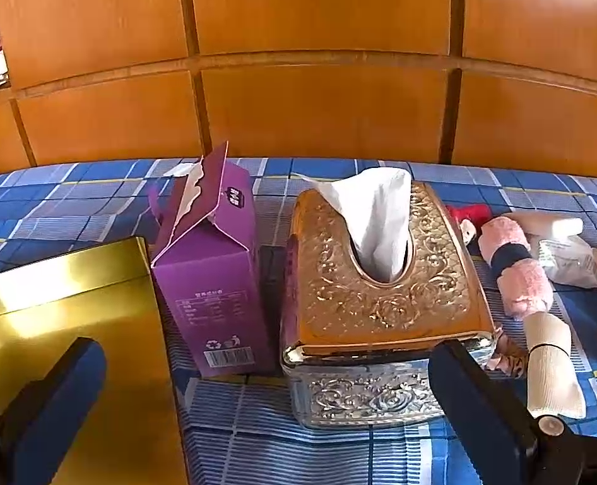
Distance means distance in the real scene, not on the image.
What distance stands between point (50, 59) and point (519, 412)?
732mm

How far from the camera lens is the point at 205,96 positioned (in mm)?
551

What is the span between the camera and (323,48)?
49.5cm

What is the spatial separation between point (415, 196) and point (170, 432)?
9.77 inches

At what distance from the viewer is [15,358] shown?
0.955 feet

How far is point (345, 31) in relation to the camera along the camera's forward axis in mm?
478

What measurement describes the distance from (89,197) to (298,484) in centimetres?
48.7

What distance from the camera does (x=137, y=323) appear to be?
33.5 centimetres

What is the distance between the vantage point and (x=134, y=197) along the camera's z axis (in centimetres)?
50.5

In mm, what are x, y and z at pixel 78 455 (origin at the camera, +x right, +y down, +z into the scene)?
(-157, 159, 220)

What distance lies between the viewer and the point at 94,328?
1.079 ft

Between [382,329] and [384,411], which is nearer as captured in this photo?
[382,329]

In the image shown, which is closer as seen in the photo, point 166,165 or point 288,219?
point 288,219

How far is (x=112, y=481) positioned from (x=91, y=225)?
0.346 m

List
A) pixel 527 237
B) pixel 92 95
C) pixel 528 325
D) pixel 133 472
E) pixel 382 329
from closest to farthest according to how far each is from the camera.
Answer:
1. pixel 382 329
2. pixel 133 472
3. pixel 528 325
4. pixel 527 237
5. pixel 92 95

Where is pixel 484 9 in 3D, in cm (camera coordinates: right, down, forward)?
(27.4, -32.5, 43.3)

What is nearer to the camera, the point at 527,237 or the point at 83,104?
the point at 527,237

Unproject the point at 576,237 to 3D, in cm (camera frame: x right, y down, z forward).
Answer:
(31.3, -0.2, 35.4)

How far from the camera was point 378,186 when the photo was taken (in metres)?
0.241

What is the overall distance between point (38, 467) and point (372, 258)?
7.99 inches

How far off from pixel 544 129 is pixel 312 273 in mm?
540

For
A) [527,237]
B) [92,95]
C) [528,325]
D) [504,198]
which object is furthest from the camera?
[92,95]

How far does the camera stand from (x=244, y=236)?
0.227 metres
